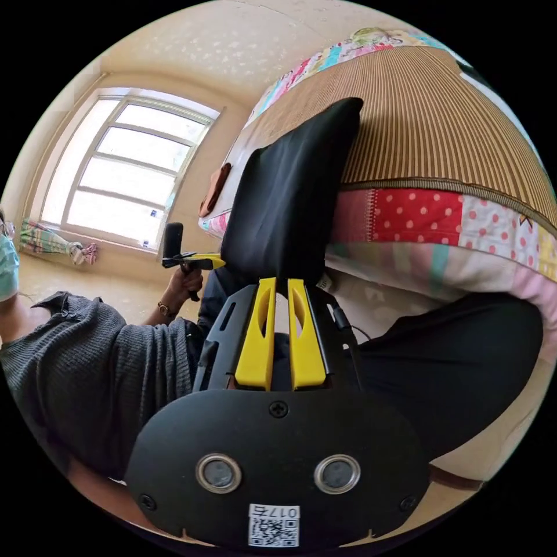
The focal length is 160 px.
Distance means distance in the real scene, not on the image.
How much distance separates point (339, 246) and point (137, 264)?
187.3 cm

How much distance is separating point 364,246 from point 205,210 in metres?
0.950

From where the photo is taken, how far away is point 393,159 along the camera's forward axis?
133 mm

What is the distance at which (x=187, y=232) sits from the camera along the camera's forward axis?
1464mm

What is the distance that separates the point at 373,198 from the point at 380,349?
20.6cm

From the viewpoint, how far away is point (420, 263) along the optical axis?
0.145 m

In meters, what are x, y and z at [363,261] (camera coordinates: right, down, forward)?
(0.132, -0.035, 0.233)

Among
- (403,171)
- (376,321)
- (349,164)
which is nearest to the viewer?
(403,171)

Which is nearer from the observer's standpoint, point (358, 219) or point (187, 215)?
point (358, 219)

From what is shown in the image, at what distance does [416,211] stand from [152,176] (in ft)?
6.970

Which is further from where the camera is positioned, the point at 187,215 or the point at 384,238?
the point at 187,215

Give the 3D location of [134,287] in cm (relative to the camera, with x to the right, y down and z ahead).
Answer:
(-136.5, 3.0, 117.1)

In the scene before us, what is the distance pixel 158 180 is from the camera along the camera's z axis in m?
1.230

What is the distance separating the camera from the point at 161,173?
47.73 inches

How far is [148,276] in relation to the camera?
1.377m

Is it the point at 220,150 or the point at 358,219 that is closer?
the point at 358,219

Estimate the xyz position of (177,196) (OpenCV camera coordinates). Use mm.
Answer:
(-1018, -876, 1303)

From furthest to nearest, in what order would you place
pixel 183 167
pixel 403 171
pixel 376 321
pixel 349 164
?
1. pixel 183 167
2. pixel 376 321
3. pixel 349 164
4. pixel 403 171

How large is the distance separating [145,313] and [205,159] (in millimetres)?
1565

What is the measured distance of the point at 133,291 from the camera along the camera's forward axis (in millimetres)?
1110

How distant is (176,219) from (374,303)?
1.789 meters

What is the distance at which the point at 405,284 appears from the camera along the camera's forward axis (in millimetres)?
212

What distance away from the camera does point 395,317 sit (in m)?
0.583
